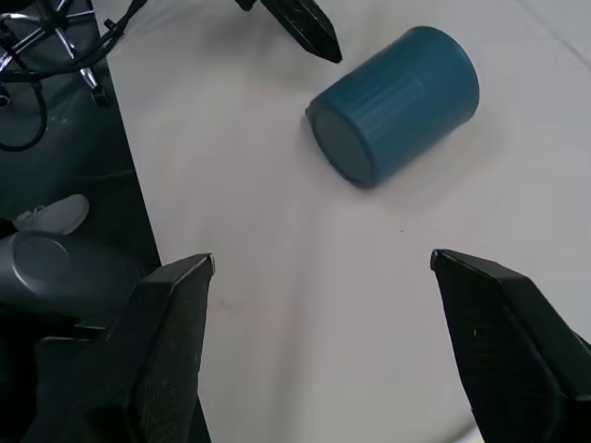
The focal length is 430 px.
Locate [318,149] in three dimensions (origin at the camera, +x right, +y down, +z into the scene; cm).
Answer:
(1.8, -5.5, 32.5)

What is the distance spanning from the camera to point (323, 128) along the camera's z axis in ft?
0.939

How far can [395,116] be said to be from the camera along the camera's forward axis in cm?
25.9

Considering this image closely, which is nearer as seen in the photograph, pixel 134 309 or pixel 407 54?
pixel 134 309

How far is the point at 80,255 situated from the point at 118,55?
0.211 metres

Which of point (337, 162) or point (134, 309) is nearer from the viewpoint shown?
point (134, 309)

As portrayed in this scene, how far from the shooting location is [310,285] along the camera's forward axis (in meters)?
0.277

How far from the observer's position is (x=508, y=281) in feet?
0.240

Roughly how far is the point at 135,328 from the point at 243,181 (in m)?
0.262

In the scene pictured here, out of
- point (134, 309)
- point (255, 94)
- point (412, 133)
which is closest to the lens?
point (134, 309)

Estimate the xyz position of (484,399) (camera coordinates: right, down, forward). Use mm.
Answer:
(34, 32, 74)

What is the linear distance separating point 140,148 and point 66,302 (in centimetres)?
20.1

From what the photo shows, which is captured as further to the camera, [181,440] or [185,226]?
[185,226]

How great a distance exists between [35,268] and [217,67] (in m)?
0.268

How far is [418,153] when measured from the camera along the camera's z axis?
0.273m

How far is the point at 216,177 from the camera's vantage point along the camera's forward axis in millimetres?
327

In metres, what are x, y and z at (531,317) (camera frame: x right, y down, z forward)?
(0.037, 0.015, 0.065)

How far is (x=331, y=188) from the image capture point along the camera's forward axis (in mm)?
312

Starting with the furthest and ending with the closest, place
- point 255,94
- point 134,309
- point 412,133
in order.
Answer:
point 255,94 → point 412,133 → point 134,309

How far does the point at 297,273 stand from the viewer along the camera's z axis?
28.3 centimetres

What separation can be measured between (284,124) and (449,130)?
12.7 centimetres

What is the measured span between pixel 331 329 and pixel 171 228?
0.138 m

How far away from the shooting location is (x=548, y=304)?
6.8 centimetres
